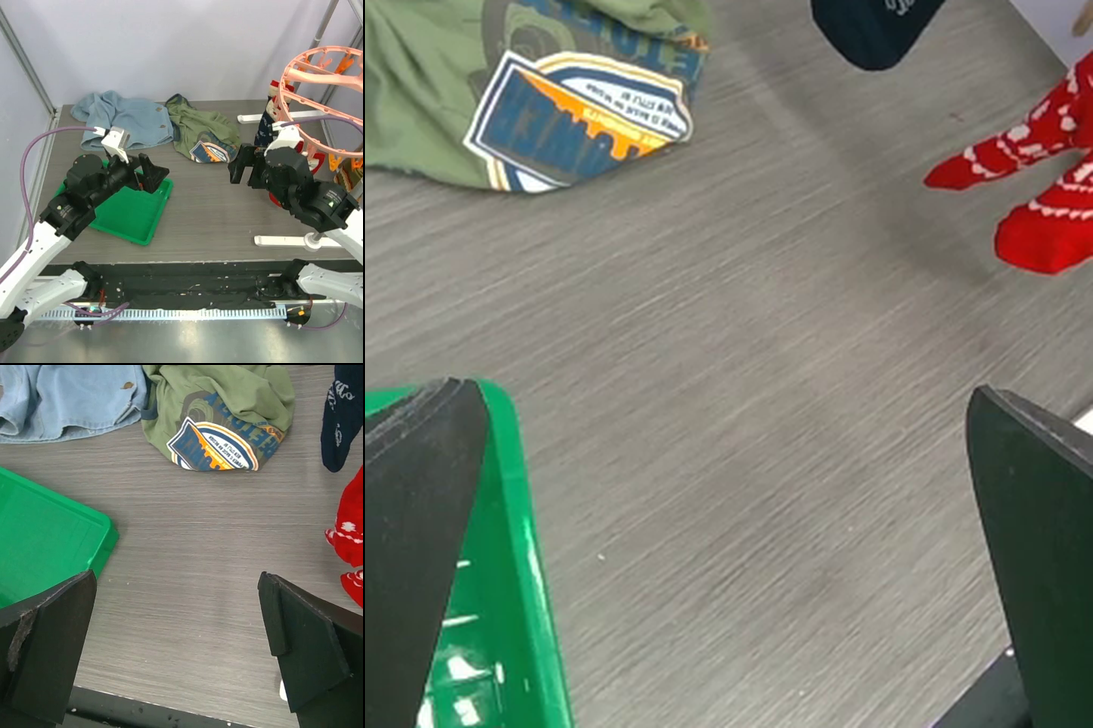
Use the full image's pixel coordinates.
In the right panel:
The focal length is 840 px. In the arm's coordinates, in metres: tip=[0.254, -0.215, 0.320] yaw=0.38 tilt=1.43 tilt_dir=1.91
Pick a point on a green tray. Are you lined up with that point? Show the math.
Green tray: pixel (518, 636)
Going straight down, the gripper lands at: (538, 629)
Gap right in the image: about -0.006 m
Gap up in the image: about -0.001 m
Image right, in the arm's axes = (cos(yaw), sin(yaw)) = (cos(0.38), sin(0.38)) = (0.929, 0.371)
Image up, in the arm's axes = (-sin(yaw), cos(yaw)) = (-0.371, 0.929)
Move = gap right * image right + gap up * image up = -0.006 * (0.929, 0.371) + (-0.001) * (-0.371, 0.929) = (-0.005, -0.003) m
New position = tip + move = (0.254, -0.215) + (-0.005, -0.003) = (0.249, -0.218) m
Distance to move = sqrt((-0.005)^2 + (-0.003)^2) = 0.006 m
Lined up (within 0.02 m)? 0.006 < 0.02, so yes
